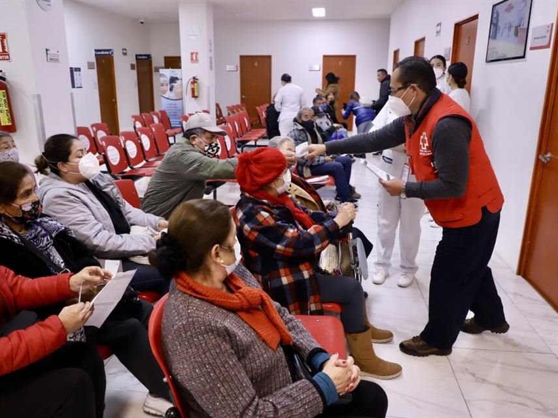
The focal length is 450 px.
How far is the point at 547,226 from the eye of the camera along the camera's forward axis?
3.02m

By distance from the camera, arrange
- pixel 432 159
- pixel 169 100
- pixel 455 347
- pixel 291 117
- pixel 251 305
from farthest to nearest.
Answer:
pixel 169 100, pixel 291 117, pixel 455 347, pixel 432 159, pixel 251 305

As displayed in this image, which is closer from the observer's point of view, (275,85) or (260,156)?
(260,156)

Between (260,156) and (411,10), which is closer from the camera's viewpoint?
(260,156)

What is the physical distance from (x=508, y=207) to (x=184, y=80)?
725cm

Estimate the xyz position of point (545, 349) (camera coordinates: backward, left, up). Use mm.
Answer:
(-2492, -1478, -778)

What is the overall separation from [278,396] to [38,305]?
1.01 metres

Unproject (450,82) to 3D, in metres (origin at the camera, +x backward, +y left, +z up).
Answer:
(-4.14, -1.58, 1.17)

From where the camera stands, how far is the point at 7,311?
1516 mm

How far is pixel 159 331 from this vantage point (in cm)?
116

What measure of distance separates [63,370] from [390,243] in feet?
7.92

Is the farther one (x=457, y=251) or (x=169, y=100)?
(x=169, y=100)

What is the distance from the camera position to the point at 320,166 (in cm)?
474

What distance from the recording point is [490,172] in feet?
6.77

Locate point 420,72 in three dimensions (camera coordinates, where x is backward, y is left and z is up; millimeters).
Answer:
(-2045, -645, 623)

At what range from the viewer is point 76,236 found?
209 cm

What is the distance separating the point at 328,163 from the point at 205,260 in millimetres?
3675

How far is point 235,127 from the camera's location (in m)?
7.19

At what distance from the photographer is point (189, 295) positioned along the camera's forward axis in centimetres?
117

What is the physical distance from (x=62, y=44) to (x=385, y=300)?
135 inches

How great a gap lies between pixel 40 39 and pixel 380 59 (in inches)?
416

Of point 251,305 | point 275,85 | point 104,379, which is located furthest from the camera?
point 275,85

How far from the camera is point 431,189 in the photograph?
2001 millimetres
